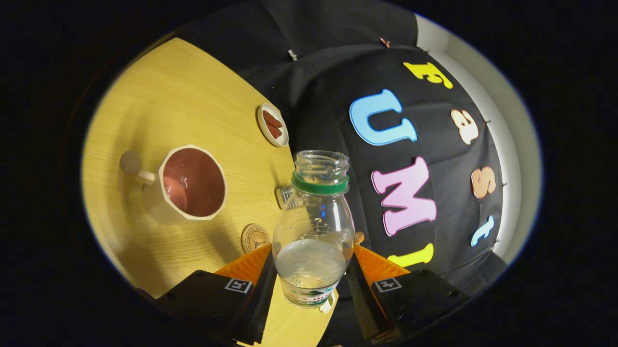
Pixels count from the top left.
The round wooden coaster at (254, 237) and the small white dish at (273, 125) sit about 515 mm from each other.
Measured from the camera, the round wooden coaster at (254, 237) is 300 mm away.
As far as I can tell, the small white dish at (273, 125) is 613 mm from the camera.
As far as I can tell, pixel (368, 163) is 677 mm from the camera.
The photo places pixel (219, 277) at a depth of 64 mm.
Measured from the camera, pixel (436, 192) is 610 mm away.
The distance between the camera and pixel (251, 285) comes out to 66 mm.
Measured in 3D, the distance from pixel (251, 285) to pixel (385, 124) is 797 mm.
